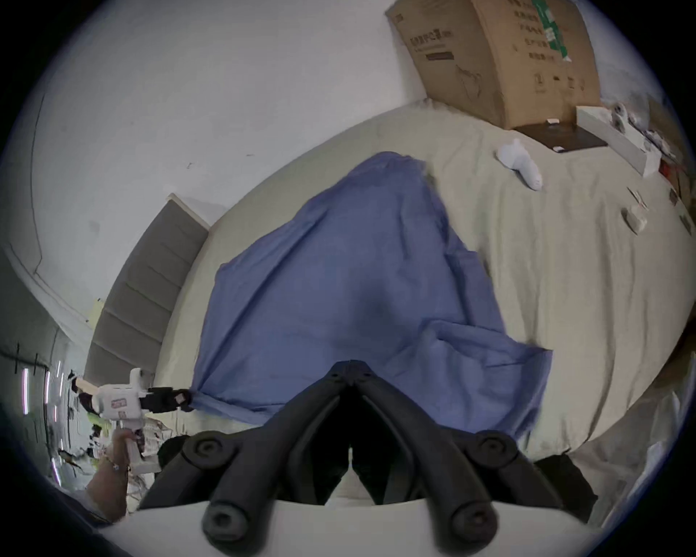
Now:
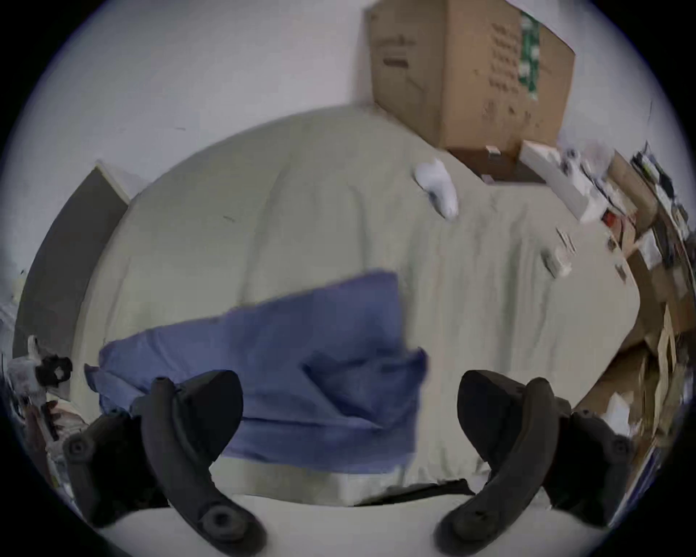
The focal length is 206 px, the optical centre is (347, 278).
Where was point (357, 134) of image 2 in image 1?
[430, 130]
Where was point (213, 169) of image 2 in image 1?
[300, 184]
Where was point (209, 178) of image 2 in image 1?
[299, 191]
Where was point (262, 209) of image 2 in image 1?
[366, 207]
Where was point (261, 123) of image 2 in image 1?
[331, 138]
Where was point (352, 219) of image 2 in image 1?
[455, 203]
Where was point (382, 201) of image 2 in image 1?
[477, 184]
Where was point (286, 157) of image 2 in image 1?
[371, 161]
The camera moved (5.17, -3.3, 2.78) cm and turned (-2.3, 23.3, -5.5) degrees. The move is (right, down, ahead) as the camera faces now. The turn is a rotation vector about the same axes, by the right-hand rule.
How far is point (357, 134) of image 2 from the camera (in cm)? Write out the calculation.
Same point in image 1: (430, 130)
Lens distortion: too large to triangulate
Estimated depth ≈ 49.4 cm
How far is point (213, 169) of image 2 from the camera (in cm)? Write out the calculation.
Same point in image 1: (300, 184)
Lens distortion: too large to triangulate
Estimated depth ≈ 52.1 cm
